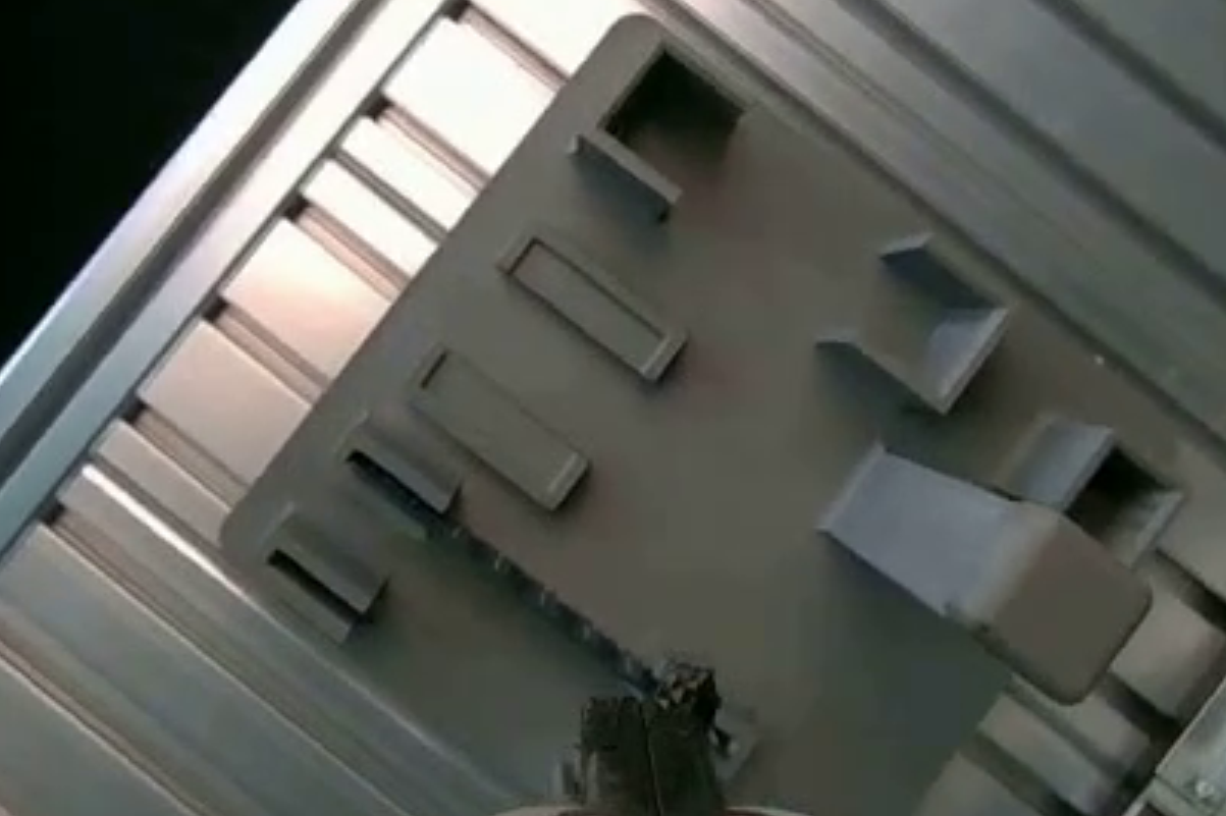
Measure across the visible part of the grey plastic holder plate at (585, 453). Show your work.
Physical size ~ 21.8 cm
Edges: (421, 270), (985, 711)
Apparent size = sqrt((985 - 421)**2 + (711 - 270)**2) = 716 px
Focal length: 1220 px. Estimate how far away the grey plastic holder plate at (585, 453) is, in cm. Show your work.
Depth = focal length * physical size / apparent size = 1220 * 21.8 / 716 = 37.1 cm
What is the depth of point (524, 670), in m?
0.363
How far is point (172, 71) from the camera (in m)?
1.187
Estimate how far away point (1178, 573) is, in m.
0.376
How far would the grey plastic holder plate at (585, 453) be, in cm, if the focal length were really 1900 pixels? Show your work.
Depth = focal length * physical size / apparent size = 1900 * 21.8 / 716 = 57.8 cm
